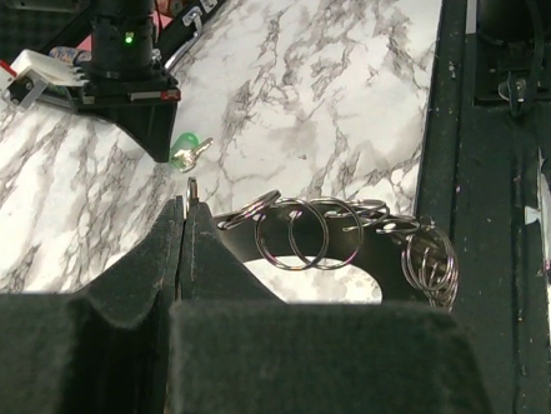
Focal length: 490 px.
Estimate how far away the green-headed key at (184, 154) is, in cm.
58.5
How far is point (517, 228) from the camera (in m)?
0.363
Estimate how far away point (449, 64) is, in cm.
49.9
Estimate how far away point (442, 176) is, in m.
0.417
